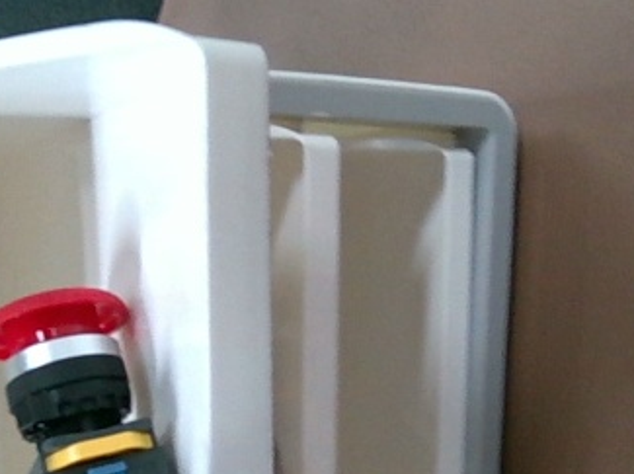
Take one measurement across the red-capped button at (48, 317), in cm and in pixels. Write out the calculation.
True size ≈ 1.1 cm
Edge pixels: (42, 293), (54, 339)
Size in the image = √((54 - 42)² + (339 - 293)²) = 48 px
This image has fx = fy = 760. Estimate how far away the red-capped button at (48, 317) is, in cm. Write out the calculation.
Depth = focal length · true size / size in the image = 760 · 1.1 / 48 = 17.4 cm
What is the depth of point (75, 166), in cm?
23.8
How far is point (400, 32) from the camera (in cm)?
34.2
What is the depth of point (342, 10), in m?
0.384
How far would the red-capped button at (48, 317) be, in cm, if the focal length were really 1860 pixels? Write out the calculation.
Depth = focal length · true size / size in the image = 1860 · 1.1 / 48 = 42.6 cm
